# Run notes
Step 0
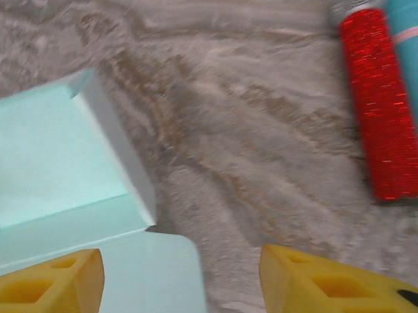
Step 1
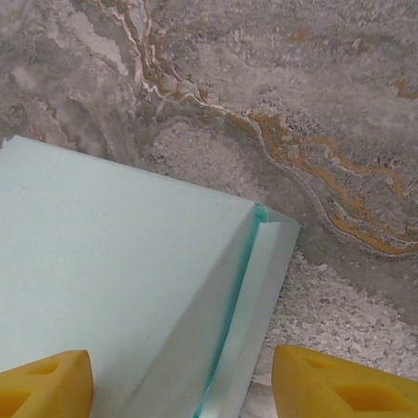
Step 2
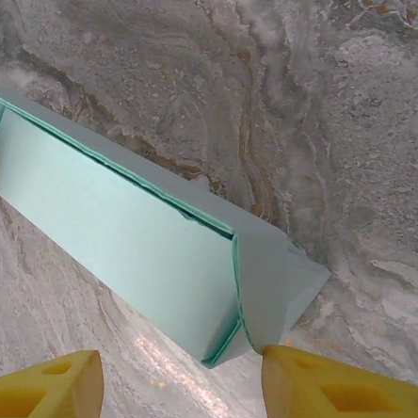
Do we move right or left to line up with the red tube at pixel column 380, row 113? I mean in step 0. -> right
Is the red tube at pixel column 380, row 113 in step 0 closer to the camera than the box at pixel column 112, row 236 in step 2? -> no
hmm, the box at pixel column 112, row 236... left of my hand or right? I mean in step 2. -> left
